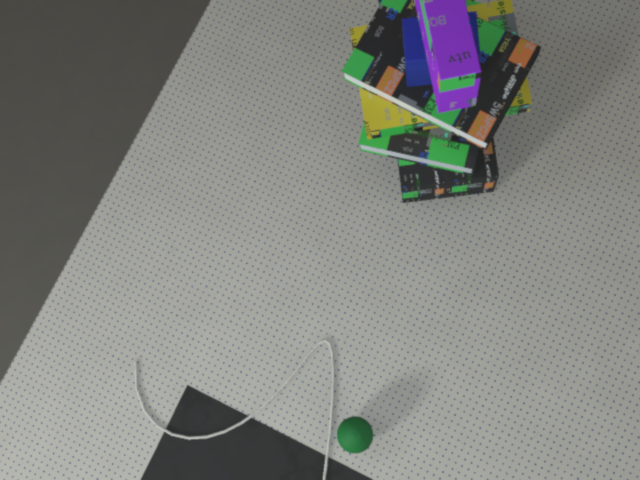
In this picture, how far from the camera is the ball at column 355, row 434 in mm? -> 970 millimetres
What is the depth separation between point column 417, row 72 and point column 424, row 195, the farther of the two in mm? -> 146 millimetres
Give me the depth of point column 425, row 103. Answer in mm. -> 914 millimetres
camera to point column 294, row 385 distance pls
Answer in mm. -> 1031 millimetres
Has point column 134, row 337 got more than 2000 millimetres of space between it and the camera? -> no
